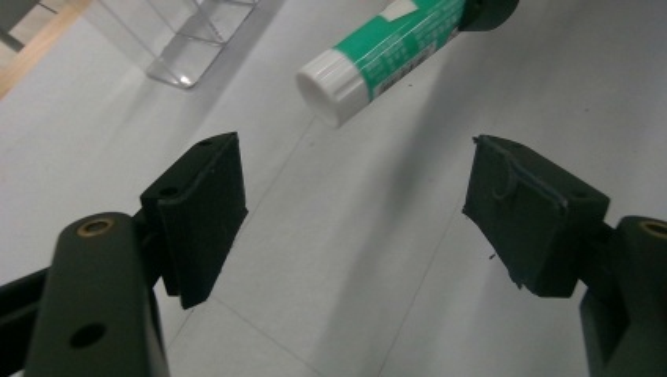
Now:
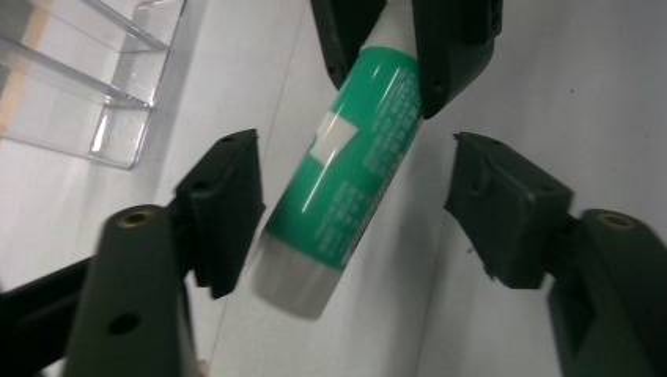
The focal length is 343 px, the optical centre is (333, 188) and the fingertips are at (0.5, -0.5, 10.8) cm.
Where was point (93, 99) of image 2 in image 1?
[171, 23]
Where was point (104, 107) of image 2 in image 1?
[177, 35]
